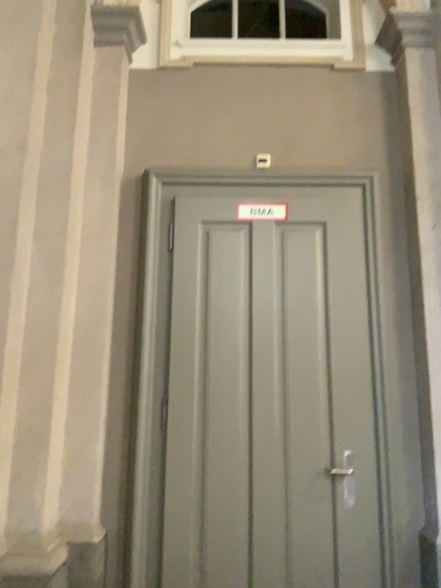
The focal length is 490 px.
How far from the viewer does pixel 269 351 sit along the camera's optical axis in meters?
2.70

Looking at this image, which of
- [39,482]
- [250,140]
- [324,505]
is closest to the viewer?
[39,482]

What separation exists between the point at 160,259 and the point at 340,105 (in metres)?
1.53

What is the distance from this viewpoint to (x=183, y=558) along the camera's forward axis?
8.12 feet

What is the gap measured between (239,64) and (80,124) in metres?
1.14

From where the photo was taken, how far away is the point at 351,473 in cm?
259

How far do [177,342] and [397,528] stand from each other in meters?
1.53

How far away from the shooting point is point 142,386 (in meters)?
2.69

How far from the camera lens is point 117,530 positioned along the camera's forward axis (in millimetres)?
2578

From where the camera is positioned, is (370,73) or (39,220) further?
(370,73)

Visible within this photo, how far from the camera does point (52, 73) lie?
2.72 meters

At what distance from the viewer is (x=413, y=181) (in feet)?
9.43

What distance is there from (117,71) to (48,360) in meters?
1.80

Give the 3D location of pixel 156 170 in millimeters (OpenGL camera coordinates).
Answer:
(-399, 748, -3014)

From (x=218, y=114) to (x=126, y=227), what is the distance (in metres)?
0.94

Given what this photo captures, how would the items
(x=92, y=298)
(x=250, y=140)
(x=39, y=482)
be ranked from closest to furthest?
1. (x=39, y=482)
2. (x=92, y=298)
3. (x=250, y=140)

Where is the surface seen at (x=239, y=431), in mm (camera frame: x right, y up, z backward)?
(93, -741, -2617)

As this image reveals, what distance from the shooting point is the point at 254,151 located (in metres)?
3.08

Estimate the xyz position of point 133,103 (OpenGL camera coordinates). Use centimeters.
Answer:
(-56, 121, -314)

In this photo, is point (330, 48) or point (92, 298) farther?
point (330, 48)

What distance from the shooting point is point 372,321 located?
2.80 m

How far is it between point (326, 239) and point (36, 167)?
164 cm

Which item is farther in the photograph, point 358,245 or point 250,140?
point 250,140
